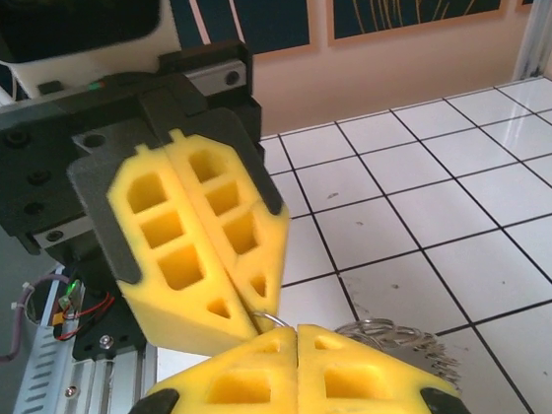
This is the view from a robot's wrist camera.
**What's the camera depth reading for the surface at column 505, row 192?
1: 0.484 m 2: 1.043 m 3: 0.224 m 4: 0.104 m**
1

**What's the camera depth reading for the surface at column 139, row 397?
1: 0.629 m 2: 1.119 m 3: 0.354 m 4: 1.990 m**
3

**What's the camera depth reading for the surface at column 427, row 1?
1: 0.216 m 2: 0.372 m 3: 0.641 m**
3

**What's the camera depth reading for the surface at column 445, row 87?
1: 0.456 m 2: 0.746 m**
2

